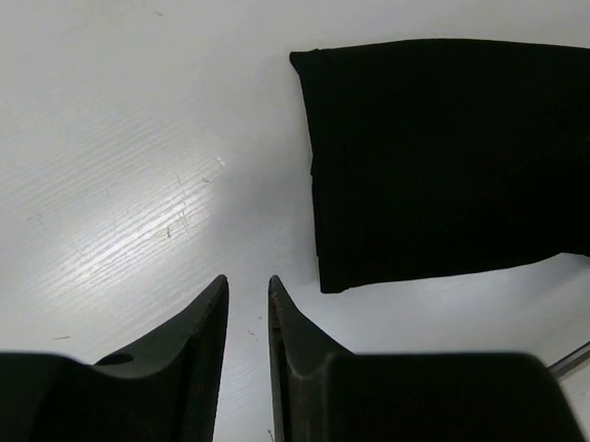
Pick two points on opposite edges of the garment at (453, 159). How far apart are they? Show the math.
True size ≈ 18.7 cm
Endpoints: (437, 39), (469, 272)
Size in pixels = √((469 - 437)² + (272 - 39)²) = 235 px
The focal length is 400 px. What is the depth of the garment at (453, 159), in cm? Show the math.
Depth = focal length · true size / size in pixels = 400 · 18.7 / 235 = 31.8 cm
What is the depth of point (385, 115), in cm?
30.6
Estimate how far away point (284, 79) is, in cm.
30.4
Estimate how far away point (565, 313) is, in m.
0.346
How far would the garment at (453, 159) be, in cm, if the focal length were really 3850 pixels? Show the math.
Depth = focal length · true size / size in pixels = 3850 · 18.7 / 235 = 306.4 cm
